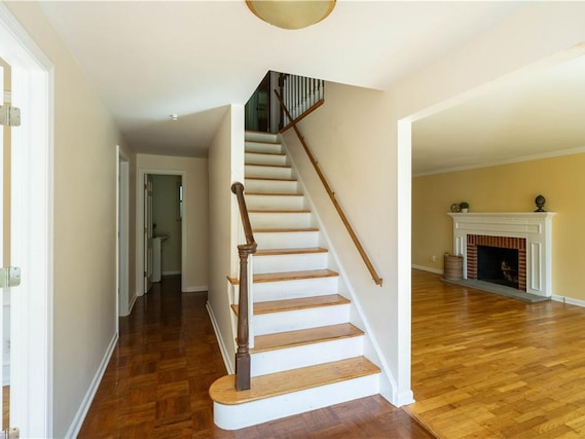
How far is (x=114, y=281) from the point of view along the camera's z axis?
10.5ft

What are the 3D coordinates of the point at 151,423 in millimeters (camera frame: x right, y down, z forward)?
(-851, 1235, 1943)

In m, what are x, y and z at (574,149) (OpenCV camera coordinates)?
(3.89, -0.96, 4.18)

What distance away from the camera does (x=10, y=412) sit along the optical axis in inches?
54.6

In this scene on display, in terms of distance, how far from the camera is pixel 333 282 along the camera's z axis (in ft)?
9.25

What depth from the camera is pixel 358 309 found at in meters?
2.52

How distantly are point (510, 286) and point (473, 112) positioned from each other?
3.94 m

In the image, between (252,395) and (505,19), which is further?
(252,395)

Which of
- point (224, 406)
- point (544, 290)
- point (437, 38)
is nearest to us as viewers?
point (437, 38)

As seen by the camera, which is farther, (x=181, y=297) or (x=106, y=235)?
(x=181, y=297)

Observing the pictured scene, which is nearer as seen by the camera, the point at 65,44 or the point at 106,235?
the point at 65,44

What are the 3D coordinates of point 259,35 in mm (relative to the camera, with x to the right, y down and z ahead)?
(-160, -905, 1554)

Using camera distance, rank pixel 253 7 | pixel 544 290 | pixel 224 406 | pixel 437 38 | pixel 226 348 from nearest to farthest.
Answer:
pixel 253 7 → pixel 437 38 → pixel 224 406 → pixel 226 348 → pixel 544 290

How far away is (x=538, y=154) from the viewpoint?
457 cm

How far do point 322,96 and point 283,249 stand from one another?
1641 millimetres

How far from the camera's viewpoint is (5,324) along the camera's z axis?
70.0 inches

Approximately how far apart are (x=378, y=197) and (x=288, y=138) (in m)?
2.40

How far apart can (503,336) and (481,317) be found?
2.04ft

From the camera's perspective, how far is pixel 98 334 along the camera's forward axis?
2445 mm

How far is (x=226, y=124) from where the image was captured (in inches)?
114

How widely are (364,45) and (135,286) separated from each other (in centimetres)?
456

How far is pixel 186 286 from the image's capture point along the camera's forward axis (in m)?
5.24

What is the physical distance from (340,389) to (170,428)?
1.08m
